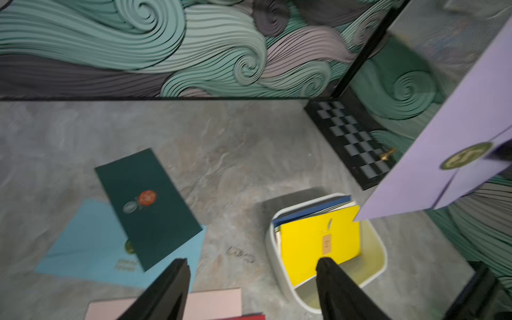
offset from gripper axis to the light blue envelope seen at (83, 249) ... 268 mm left; 155 mm down
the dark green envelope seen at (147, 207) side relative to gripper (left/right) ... left
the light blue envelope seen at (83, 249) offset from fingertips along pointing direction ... 133 mm
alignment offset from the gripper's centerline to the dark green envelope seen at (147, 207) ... 202 mm left; 139 mm down
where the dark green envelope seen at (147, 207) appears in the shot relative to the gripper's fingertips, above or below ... above
